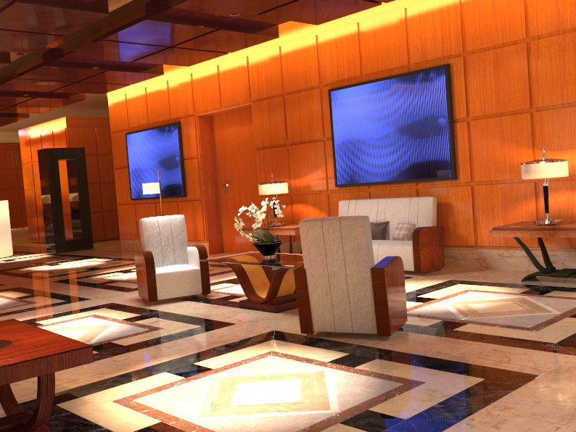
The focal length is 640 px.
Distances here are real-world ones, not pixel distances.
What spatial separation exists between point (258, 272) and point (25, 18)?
381cm

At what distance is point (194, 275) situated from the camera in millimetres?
7330

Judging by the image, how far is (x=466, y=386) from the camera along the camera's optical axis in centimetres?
375

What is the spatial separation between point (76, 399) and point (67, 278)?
6485 millimetres

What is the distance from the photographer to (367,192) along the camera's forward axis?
9253 mm

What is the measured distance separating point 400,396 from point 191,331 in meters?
2.51

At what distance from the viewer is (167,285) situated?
283 inches

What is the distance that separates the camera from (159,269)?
7.30 m

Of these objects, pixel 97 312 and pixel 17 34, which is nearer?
pixel 97 312

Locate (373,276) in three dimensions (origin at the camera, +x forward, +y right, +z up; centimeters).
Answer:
(482, 64, -45)

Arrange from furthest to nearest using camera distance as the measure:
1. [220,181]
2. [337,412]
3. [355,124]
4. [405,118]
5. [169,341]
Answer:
1. [220,181]
2. [355,124]
3. [405,118]
4. [169,341]
5. [337,412]

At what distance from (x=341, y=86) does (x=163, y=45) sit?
2611 mm

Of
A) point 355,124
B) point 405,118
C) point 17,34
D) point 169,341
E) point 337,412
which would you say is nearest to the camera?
point 337,412

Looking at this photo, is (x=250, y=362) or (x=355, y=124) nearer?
(x=250, y=362)

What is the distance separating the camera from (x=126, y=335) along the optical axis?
5.68 m

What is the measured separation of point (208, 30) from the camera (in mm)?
8201

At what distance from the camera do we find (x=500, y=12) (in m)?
7.62

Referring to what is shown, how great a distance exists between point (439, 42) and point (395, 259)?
4204mm

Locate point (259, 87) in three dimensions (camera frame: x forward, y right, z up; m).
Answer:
(10.67, -0.48, 2.14)

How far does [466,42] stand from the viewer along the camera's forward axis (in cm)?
795

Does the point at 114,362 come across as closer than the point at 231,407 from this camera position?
No

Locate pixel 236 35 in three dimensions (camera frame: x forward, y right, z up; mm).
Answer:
(8597, -698, 2428)

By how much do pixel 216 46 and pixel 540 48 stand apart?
4.32 m
